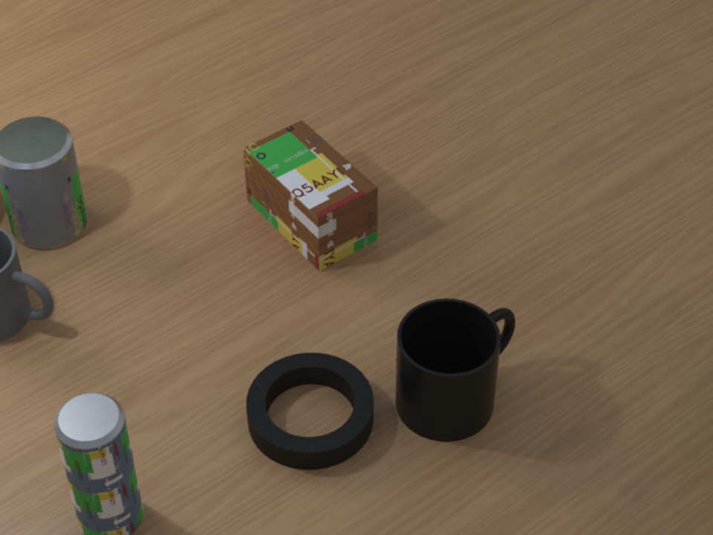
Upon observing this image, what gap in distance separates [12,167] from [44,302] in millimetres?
132

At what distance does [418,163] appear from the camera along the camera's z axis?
4.803 ft

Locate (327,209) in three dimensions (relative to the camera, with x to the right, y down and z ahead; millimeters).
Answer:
(-27, -53, 1314)

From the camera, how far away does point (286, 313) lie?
1321mm

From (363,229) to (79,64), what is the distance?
16.68 inches

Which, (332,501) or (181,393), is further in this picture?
(181,393)

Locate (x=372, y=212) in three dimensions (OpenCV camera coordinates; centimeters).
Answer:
(1.5, -5.2, 135.4)

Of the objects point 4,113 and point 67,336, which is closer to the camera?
point 67,336

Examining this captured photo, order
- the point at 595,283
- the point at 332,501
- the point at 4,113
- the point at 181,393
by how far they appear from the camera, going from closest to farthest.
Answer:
the point at 332,501 → the point at 181,393 → the point at 595,283 → the point at 4,113

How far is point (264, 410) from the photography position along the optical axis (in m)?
1.212

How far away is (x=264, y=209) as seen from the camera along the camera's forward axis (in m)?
1.398

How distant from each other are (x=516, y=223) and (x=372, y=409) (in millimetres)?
288

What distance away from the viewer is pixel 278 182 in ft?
4.403

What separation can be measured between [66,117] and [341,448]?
538 millimetres

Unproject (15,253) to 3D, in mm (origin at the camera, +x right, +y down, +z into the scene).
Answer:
(-301, -12, 1267)

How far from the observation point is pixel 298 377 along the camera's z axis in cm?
125.3

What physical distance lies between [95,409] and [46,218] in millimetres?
327

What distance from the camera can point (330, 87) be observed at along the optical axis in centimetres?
154.9

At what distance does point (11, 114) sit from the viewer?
1519 millimetres

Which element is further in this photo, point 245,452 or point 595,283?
point 595,283

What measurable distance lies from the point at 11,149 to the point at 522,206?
0.495 m

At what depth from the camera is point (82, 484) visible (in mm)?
1088

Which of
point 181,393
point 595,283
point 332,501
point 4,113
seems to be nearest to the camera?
point 332,501
